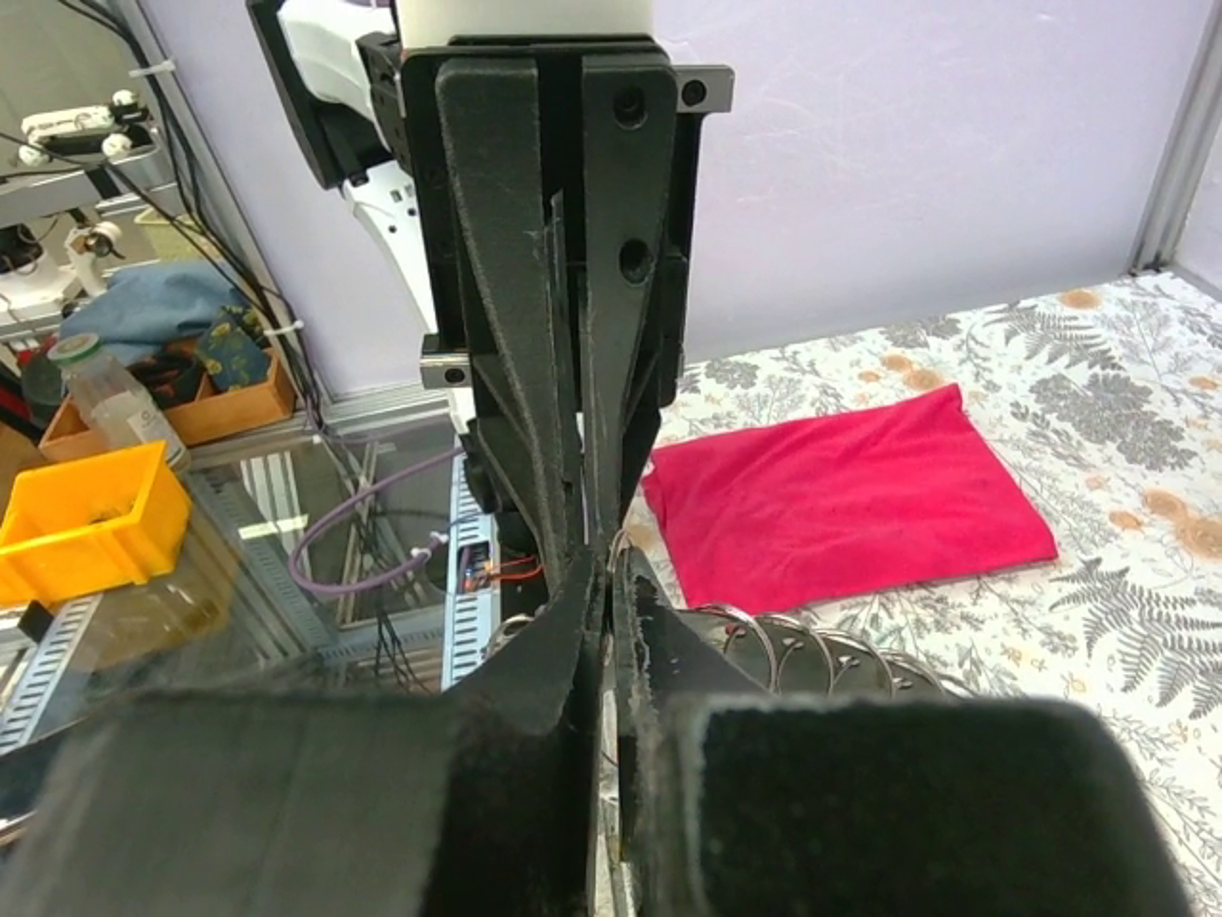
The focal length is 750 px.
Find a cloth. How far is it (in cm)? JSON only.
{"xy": [783, 516], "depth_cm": 62.3}
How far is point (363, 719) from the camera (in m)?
0.03
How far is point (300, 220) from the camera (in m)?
0.75
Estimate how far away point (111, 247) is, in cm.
117.8
